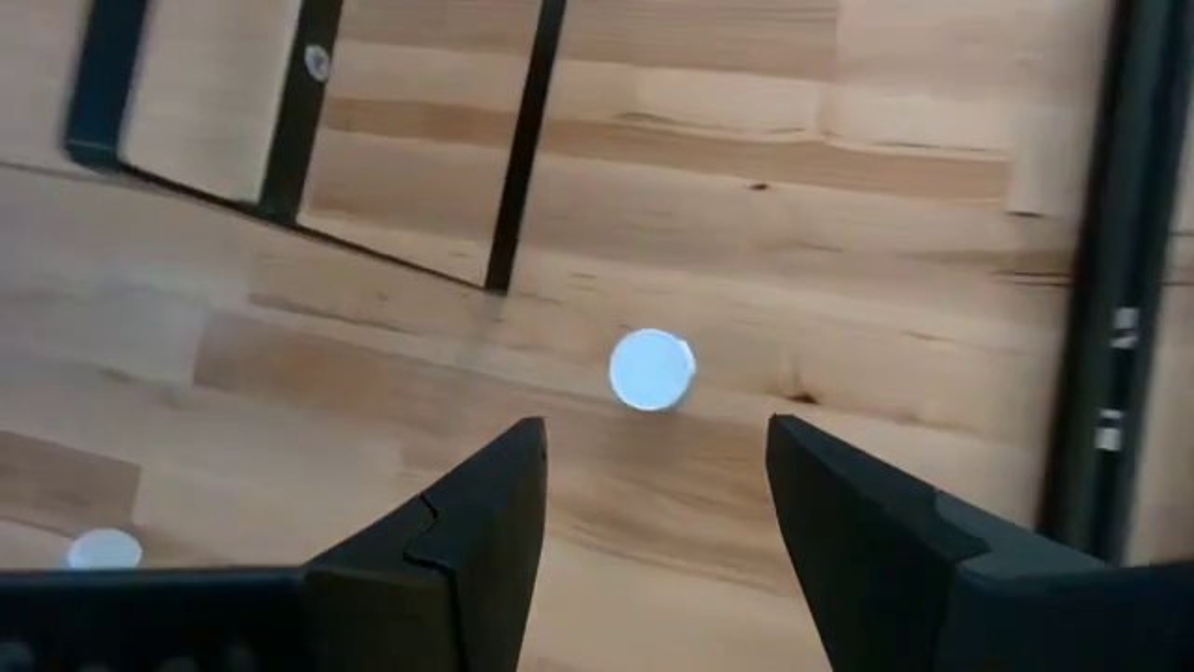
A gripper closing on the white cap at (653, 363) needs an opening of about 2.7 centimetres.
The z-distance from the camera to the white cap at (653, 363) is 19.6 centimetres.
